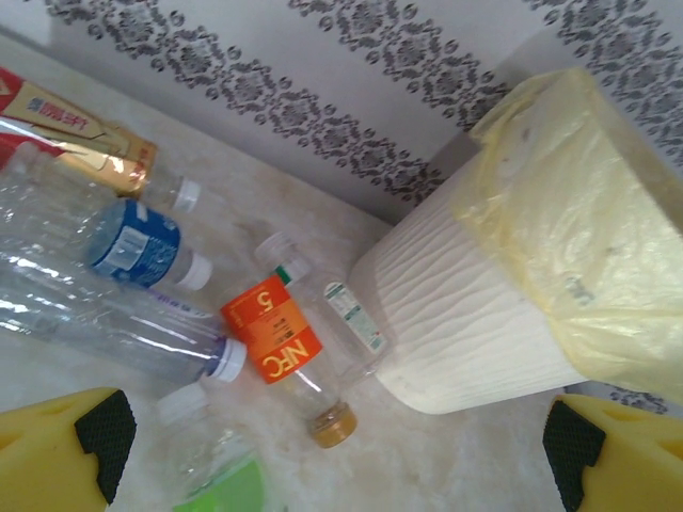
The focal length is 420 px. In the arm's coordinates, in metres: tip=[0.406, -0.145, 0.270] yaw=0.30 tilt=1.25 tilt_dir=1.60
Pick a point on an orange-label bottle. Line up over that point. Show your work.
Orange-label bottle: pixel (264, 317)
Spot straight below the gripper: below the image
Gap right in the image ~ 0.073 m
Gap up in the image ~ 0.148 m
Image right, in the arm's axes = (cos(yaw), sin(yaw)) = (cos(0.30), sin(0.30)) = (0.955, 0.296)
Image up, in the arm's axes = (-sin(yaw), cos(yaw)) = (-0.296, 0.955)
Move = gap right * image right + gap up * image up = 0.073 * (0.955, 0.296) + 0.148 * (-0.296, 0.955) = (0.026, 0.163) m
Target = tip + move = (0.406, -0.145) + (0.026, 0.163) = (0.432, 0.018) m
Length of the move = sqrt(0.026**2 + 0.163**2) = 0.165 m
Lined up to begin with (within 0.02 m)? 0.165 >= 0.02, so no
